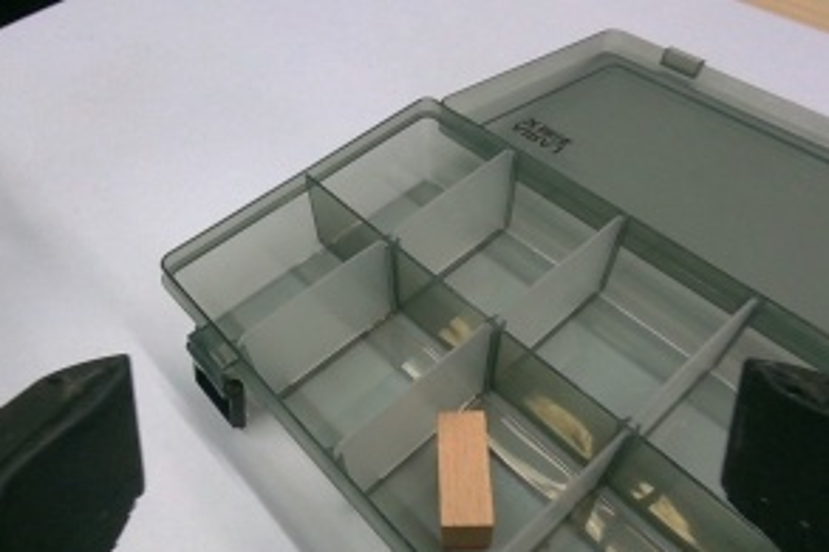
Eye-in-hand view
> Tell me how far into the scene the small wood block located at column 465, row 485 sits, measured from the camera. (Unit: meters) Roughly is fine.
~0.17 meters
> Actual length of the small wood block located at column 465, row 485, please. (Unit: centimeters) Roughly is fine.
~4 centimeters
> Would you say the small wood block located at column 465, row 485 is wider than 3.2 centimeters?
no
